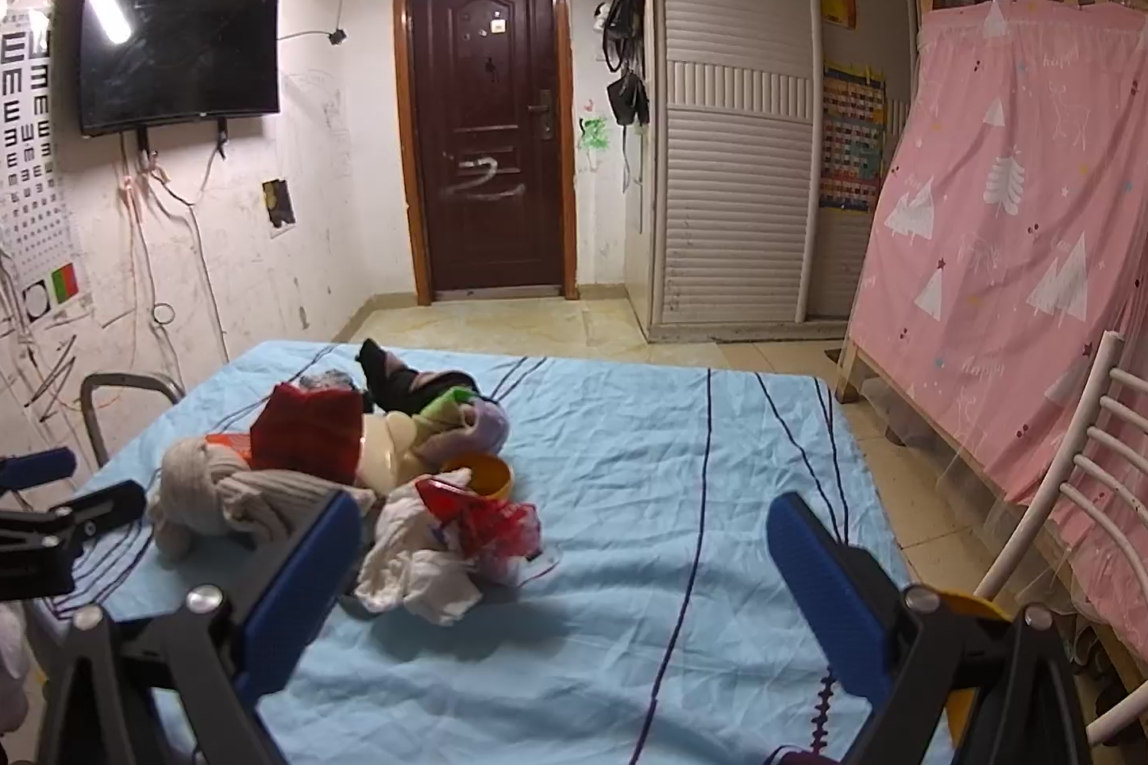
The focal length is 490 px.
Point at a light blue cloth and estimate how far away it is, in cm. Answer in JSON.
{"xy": [468, 757], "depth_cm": 13.8}
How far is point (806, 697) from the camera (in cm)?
15.3
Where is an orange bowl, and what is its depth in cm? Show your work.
Pixel: (490, 474)
Opposite edges: (453, 458), (511, 487)
Span in pixels = √((511 - 453)² + (487 - 458)²) = 65 px
True span ≈ 3.8 cm
Distance = focal length × true span / span in pixels = 490 × 3.8 / 65 = 28.6 cm
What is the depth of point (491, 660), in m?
0.18
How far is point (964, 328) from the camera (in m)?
1.03
